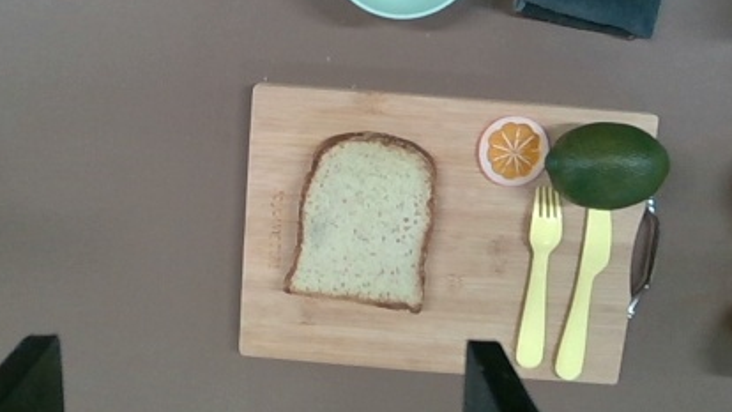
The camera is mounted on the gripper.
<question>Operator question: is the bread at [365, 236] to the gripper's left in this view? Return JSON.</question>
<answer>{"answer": false}</answer>
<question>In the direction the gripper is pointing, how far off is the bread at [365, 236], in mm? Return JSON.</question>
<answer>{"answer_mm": 397}</answer>
